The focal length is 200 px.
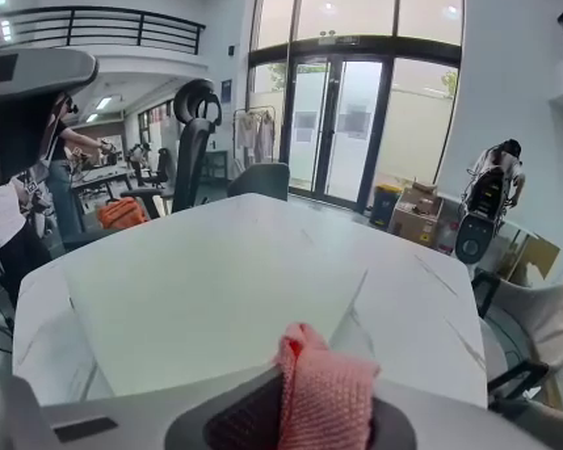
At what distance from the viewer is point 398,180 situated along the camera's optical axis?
2735 millimetres

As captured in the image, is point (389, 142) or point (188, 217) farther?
point (389, 142)

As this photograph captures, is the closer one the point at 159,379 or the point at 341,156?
the point at 159,379

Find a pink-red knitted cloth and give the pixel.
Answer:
(316, 430)

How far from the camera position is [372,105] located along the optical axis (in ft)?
8.764

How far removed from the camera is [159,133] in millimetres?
4922

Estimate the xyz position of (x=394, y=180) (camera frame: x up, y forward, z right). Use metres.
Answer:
(0.731, 2.773, 1.680)

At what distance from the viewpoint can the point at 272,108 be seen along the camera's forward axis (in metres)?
3.221

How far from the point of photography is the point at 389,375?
0.477 ft

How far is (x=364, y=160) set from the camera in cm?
297.6

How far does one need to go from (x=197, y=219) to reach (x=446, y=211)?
239.6 centimetres

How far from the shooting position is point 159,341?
0.579ft

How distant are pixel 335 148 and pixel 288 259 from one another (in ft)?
10.686

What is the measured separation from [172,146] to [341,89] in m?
3.865

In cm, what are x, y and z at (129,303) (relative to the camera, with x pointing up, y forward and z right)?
(-9.8, 22.4, -21.3)

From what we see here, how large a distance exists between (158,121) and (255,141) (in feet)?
12.866

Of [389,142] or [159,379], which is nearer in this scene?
[159,379]

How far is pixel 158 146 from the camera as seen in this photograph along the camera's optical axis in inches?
199.69
